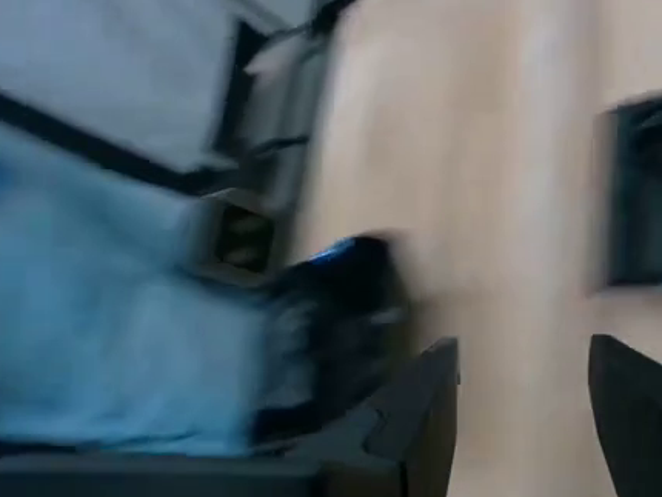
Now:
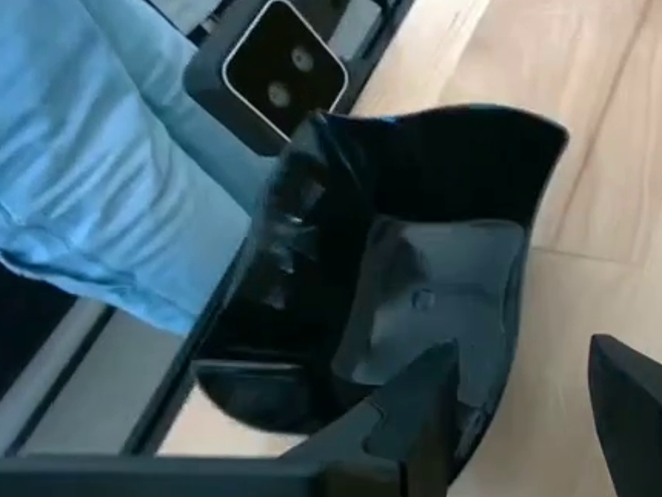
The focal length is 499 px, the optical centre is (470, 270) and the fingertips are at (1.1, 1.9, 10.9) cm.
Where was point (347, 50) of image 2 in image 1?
[279, 201]
